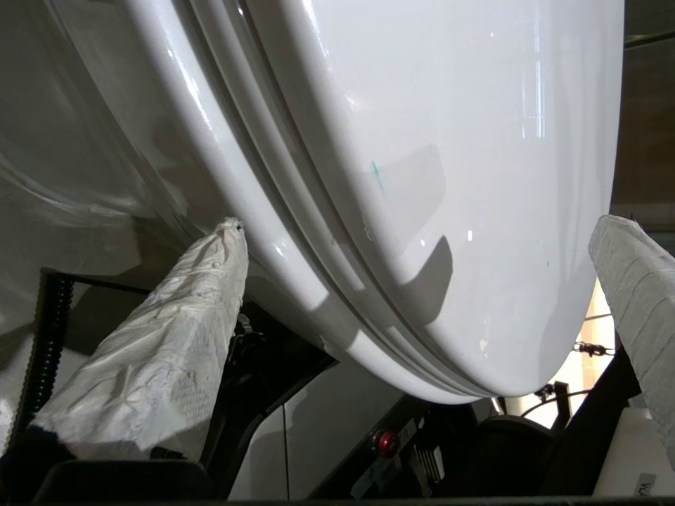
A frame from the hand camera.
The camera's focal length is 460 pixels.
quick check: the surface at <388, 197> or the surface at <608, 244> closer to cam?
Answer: The surface at <608, 244>.
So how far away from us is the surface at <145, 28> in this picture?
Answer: Around 0.119 m.
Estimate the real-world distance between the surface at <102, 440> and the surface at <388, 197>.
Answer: Around 0.089 m.
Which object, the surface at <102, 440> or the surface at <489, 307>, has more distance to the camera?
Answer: The surface at <489, 307>.
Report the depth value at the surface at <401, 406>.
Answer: Around 0.480 m.
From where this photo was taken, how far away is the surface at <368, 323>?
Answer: Around 0.169 m.
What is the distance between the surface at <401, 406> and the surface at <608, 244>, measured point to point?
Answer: Around 0.406 m.
